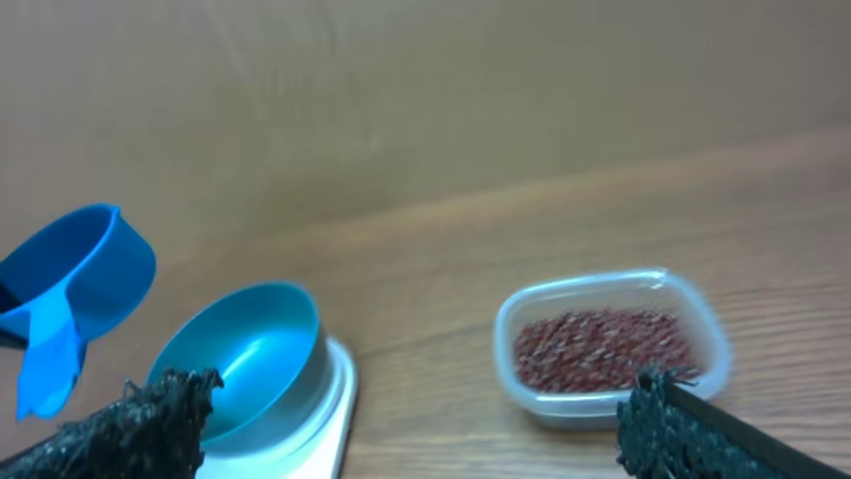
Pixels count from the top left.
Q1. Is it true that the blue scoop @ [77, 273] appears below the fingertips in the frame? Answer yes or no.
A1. No

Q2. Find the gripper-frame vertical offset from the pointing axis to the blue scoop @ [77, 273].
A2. 5.5 centimetres down

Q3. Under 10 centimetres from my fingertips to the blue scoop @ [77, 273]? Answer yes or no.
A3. No

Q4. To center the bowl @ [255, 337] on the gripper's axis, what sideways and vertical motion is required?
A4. 17.8 centimetres left, 21.5 centimetres down

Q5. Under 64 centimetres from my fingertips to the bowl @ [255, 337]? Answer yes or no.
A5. Yes

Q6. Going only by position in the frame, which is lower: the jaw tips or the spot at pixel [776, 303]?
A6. The jaw tips

